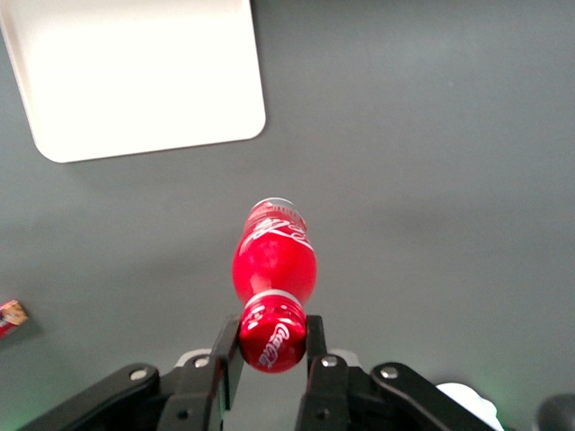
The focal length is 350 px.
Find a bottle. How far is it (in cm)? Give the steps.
Position in the image: (274, 268)
Endpoints: (234, 285), (314, 285)
Size in pixels = 314 - 234 = 80 px
Actual size ≈ 4.4 cm
Depth = focal length × actual size / size in pixels = 350 × 4.4 / 80 = 19.3 cm
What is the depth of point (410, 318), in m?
0.662
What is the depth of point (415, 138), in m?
0.585
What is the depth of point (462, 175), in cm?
60.2
